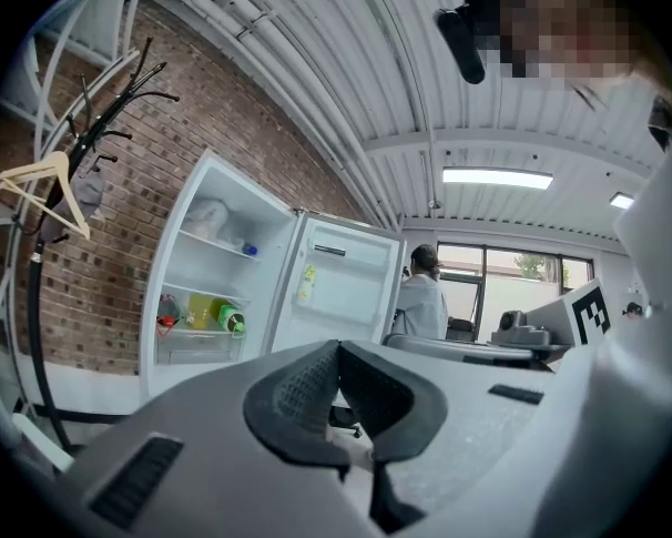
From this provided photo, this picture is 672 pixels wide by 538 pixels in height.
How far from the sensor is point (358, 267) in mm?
692

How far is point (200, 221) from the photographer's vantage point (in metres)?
0.629

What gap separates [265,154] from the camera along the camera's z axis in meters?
1.098

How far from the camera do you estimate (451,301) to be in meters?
2.698

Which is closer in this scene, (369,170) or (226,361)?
(226,361)

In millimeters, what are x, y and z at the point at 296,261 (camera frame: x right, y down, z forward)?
(-166, -32, 694)

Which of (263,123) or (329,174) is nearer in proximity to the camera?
(263,123)

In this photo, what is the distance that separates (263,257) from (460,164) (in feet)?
7.599

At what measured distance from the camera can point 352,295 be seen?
0.677m

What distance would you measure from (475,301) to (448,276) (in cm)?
67.3

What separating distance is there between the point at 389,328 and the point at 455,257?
3024 millimetres

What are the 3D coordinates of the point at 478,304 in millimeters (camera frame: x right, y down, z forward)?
(2547, 663, 2433)

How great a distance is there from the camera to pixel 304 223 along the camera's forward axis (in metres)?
0.721

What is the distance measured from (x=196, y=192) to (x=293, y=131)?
1.176m

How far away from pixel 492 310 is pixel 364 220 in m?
2.845

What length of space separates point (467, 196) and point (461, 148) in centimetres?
116.5

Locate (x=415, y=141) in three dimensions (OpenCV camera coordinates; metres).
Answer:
(0.815, -1.314, 1.362)

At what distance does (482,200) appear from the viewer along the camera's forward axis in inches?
77.51

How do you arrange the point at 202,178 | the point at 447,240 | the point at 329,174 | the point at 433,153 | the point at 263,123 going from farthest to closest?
the point at 447,240, the point at 329,174, the point at 433,153, the point at 263,123, the point at 202,178

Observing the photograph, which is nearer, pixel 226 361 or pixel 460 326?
pixel 226 361

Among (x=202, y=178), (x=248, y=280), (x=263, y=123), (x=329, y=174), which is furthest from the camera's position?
(x=329, y=174)

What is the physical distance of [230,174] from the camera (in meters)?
0.482

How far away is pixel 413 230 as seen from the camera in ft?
10.313
